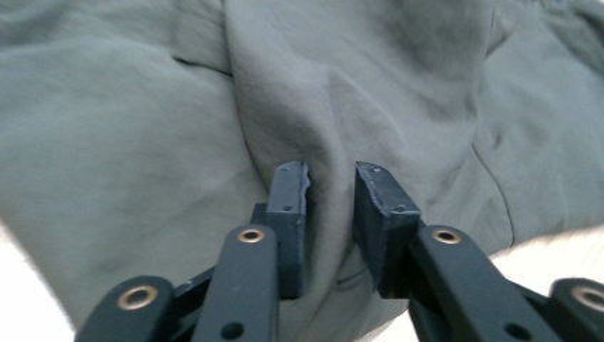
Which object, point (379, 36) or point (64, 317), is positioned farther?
point (379, 36)

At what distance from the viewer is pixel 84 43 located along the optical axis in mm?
141

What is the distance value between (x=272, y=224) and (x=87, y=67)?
118mm

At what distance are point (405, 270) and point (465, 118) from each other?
0.15m

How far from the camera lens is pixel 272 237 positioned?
7.1 cm

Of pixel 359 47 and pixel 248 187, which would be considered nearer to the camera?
pixel 248 187

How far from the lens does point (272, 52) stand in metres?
0.16

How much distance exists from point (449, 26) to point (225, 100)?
6.15 inches

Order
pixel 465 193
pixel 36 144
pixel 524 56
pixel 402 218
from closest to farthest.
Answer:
pixel 402 218 → pixel 36 144 → pixel 465 193 → pixel 524 56

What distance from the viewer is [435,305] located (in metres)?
0.06

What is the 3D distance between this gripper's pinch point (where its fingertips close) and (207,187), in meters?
0.05

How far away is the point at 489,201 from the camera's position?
0.577ft

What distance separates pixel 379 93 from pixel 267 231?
0.14m

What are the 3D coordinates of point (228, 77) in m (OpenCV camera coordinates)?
(-0.039, -0.049, 0.162)

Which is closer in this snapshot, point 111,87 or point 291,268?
point 291,268

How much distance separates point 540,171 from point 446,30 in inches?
4.27

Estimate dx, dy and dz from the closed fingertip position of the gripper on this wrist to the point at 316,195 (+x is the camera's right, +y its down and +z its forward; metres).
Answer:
(-0.004, 0.002, 0.001)

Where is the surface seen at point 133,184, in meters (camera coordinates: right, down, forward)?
(-0.061, 0.005, 0.111)

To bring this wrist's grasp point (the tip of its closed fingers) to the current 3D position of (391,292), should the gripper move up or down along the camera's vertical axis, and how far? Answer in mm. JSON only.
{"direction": "down", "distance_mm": 24}

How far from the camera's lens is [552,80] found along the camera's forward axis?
0.24 m

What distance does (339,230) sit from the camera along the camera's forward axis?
0.11 meters

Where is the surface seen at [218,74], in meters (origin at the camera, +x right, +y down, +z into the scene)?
(-0.043, -0.050, 0.161)

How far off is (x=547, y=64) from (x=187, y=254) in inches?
12.00

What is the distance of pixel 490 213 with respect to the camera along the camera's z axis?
173 mm

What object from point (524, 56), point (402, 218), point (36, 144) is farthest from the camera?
point (524, 56)

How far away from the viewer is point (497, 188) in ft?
0.59

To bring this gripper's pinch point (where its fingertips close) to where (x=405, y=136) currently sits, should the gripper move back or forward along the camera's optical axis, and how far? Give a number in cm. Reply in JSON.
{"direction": "forward", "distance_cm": 6.0}
